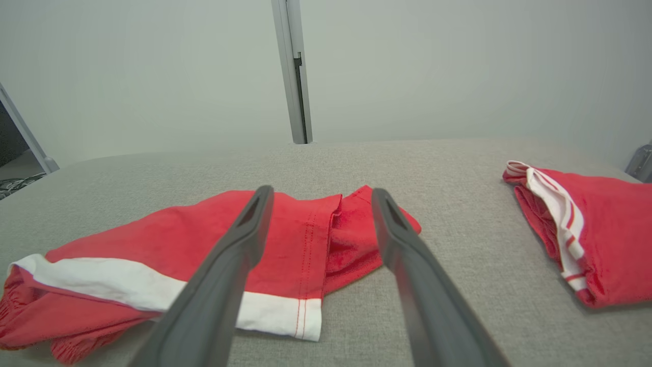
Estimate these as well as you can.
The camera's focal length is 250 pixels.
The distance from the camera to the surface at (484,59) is 63.6 cm.
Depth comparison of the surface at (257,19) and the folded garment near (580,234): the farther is the surface at (257,19).
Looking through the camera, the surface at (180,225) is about 22.3 cm away.
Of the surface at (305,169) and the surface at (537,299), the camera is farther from the surface at (305,169).
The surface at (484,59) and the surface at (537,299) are 65.5 cm apart.
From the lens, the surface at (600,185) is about 26.0 cm away.
